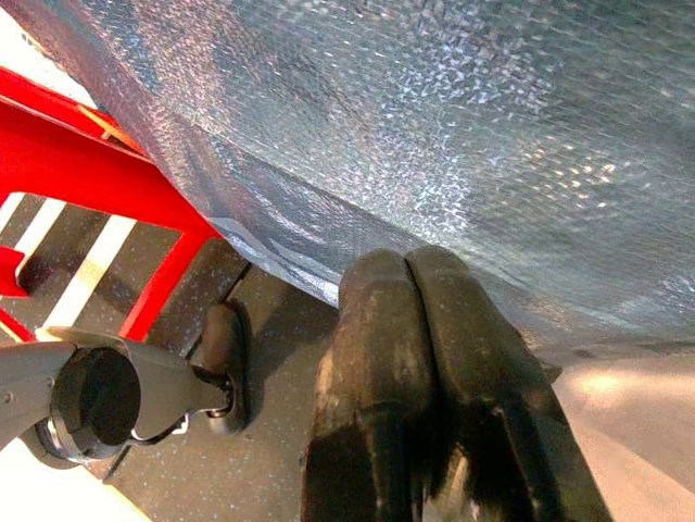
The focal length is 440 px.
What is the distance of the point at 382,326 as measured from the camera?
63 millimetres

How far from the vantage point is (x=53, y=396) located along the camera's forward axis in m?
0.320

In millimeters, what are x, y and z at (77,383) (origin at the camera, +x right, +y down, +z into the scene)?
(-204, 98, 328)

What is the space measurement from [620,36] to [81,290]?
88.8 centimetres

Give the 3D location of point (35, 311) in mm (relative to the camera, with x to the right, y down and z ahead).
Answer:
(-579, 108, 805)

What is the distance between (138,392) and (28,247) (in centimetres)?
61.3

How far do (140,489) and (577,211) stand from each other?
2.717ft

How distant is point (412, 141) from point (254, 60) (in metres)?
0.058

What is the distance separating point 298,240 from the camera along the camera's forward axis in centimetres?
27.6

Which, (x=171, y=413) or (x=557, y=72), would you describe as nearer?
(x=557, y=72)

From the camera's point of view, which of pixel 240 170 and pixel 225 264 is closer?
pixel 240 170

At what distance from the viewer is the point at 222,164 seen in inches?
9.28

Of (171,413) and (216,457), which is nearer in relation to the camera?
(171,413)

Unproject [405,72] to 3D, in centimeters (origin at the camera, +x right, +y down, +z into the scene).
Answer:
(1.5, -4.6, 11.2)

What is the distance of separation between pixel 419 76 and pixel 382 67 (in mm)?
10

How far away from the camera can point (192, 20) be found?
0.463 ft

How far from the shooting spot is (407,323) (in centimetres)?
6.4

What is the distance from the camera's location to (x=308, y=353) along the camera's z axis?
26.76 inches

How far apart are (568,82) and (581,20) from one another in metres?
0.015

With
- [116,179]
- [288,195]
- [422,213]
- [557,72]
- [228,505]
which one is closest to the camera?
[557,72]

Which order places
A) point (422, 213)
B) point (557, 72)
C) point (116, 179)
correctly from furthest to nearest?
point (116, 179), point (422, 213), point (557, 72)

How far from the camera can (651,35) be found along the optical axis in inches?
3.11

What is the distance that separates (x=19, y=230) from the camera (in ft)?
2.719
